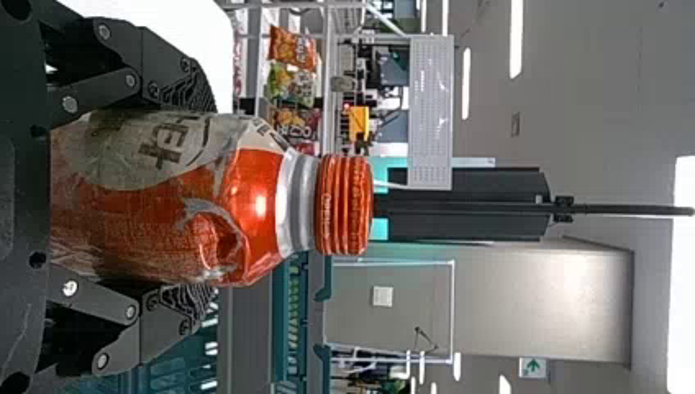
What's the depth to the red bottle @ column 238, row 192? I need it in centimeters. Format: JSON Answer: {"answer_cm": 11}
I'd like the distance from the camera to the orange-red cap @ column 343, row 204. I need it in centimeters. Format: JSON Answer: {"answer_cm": 13}
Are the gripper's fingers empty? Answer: No, they are holding a bottle.
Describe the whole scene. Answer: A black gripper holds an orange and silver bottle with a screw cap, and the view is turned on its side. Behind it is an indoor space that looks like a shop, with packaged snacks on shelves and teal baskets. Bright lights and a green exit-style sign with an arrow can be seen along the ceiling.
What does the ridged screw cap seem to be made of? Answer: Shiny metal, probably aluminum.
